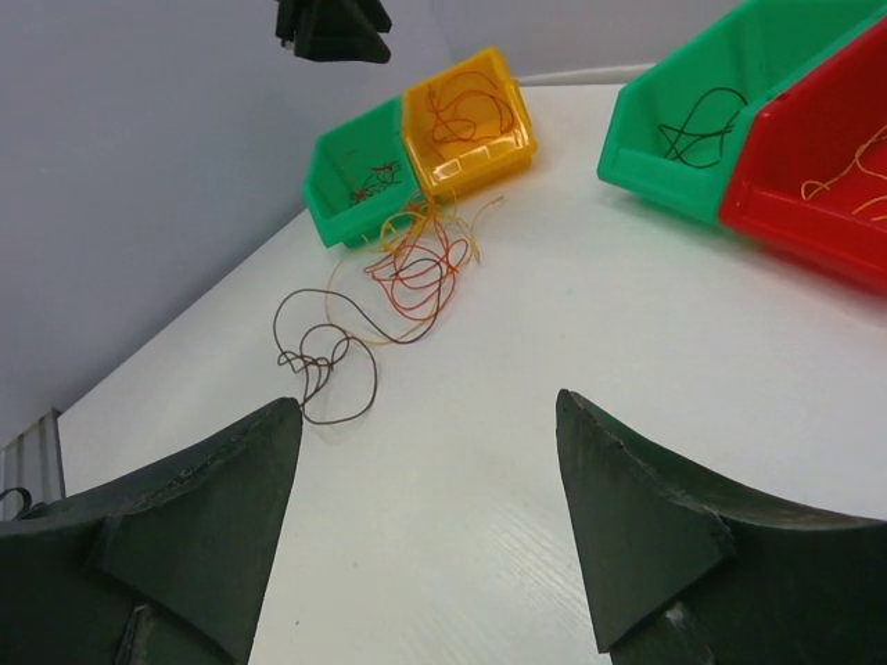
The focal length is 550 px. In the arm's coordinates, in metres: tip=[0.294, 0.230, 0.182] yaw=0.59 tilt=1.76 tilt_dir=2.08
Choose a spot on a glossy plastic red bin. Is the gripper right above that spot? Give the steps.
Glossy plastic red bin: at (805, 137)
Spot straight below the gripper: (591, 643)
Offset right in the picture ≈ 0.203 m
Offset up in the picture ≈ 0.232 m
Picture right, in the arm's axes = (cos(yaw), sin(yaw)) = (cos(0.59), sin(0.59)) = (0.831, 0.556)
Picture up, in the arm's axes = (-sin(yaw), cos(yaw)) = (-0.556, 0.831)
Move = offset right * picture right + offset up * picture up = 0.203 * (0.831, 0.556) + 0.232 * (-0.556, 0.831) = (0.040, 0.306) m
Target = tip + move = (0.294, 0.230) + (0.040, 0.306) = (0.334, 0.536) m
Distance to move = sqrt(0.040^2 + 0.306^2) = 0.309 m
Lined up (within 0.02 m)? 0.309 >= 0.02, so no
